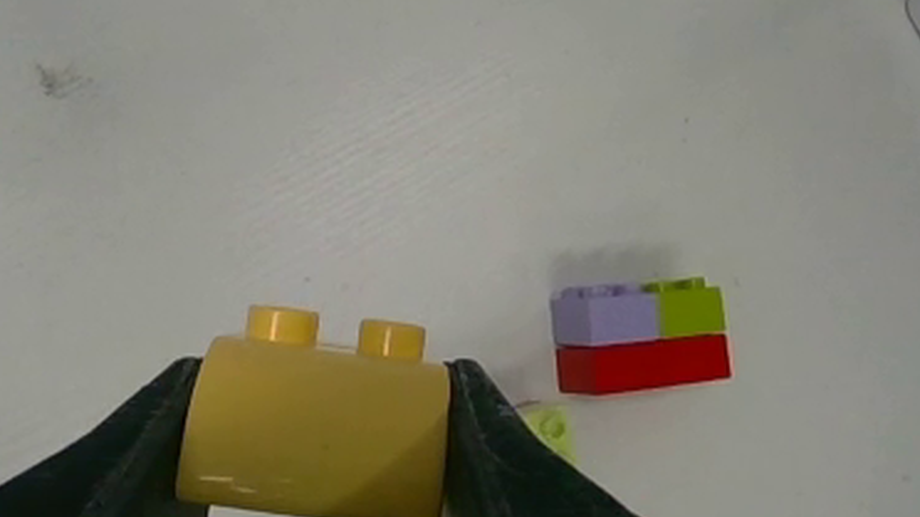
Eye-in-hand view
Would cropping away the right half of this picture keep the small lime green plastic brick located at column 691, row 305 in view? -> no
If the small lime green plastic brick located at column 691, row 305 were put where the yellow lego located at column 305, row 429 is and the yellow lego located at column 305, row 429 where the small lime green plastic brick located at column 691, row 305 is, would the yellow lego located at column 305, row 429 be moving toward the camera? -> no
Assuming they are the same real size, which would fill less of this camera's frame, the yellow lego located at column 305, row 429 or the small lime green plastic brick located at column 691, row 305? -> the small lime green plastic brick
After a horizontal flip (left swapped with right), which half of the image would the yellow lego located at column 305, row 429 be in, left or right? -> right
